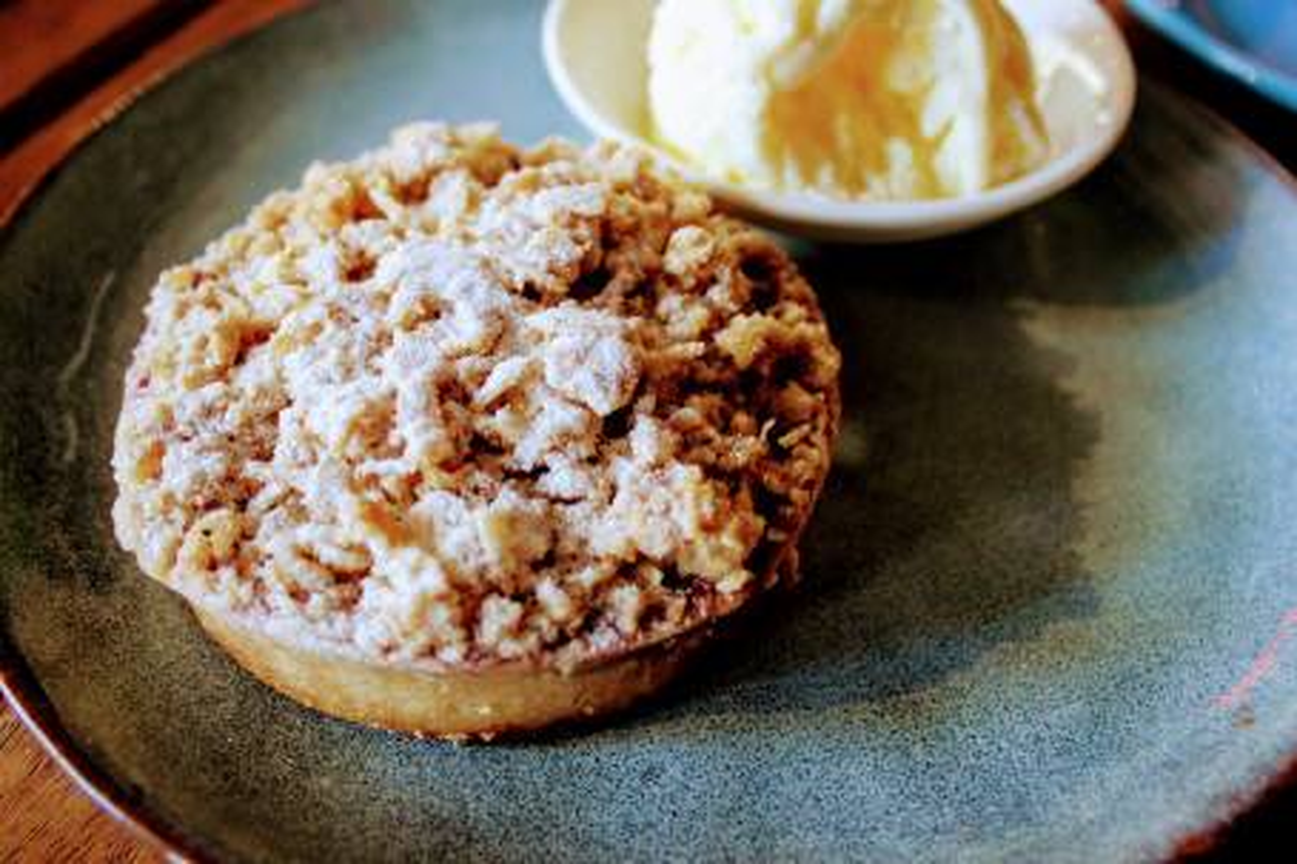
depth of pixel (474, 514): 8 in
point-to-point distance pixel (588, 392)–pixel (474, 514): 1 in
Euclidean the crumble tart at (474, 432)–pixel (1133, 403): 5 in
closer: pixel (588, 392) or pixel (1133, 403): pixel (588, 392)
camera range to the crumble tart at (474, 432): 8 in
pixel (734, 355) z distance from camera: 9 in
